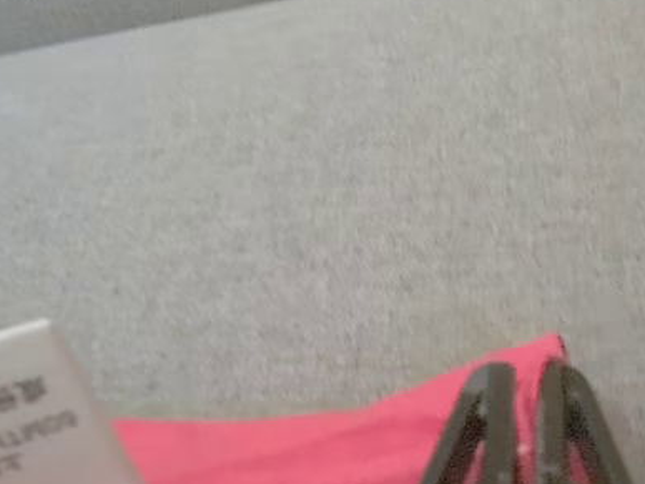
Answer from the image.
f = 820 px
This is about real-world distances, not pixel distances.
**Judging from the image, how far is pixel (142, 192) from pixel (82, 175)? No need to be exact.**
about 26mm

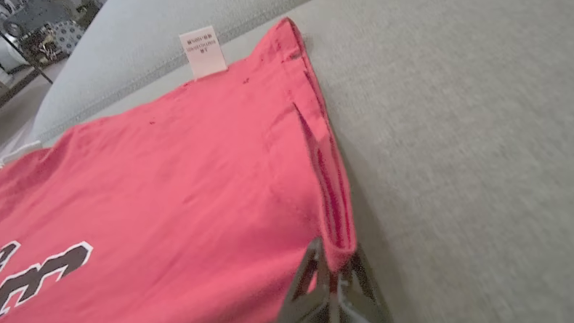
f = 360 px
**Judging from the image, how far is pixel (200, 153) from pixel (177, 169)? No need to be exact.**
about 16mm

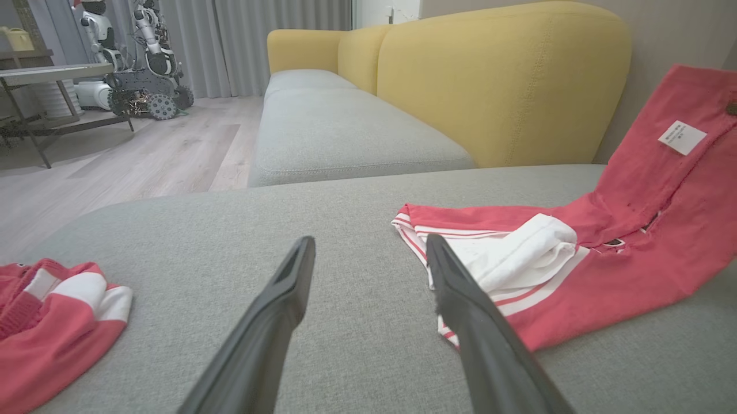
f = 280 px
**Judging from the image, how far is pixel (66, 121) from the yellow backrest at (501, 86)? No need to be exact.**
about 3202mm

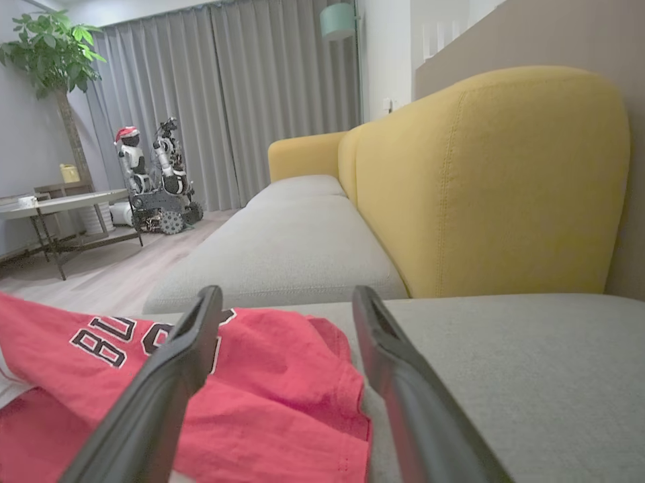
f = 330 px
**Judging from the image, how far is the table at (60, 201) from the curtain at (254, 94)? No need to be exact.**
about 2303mm

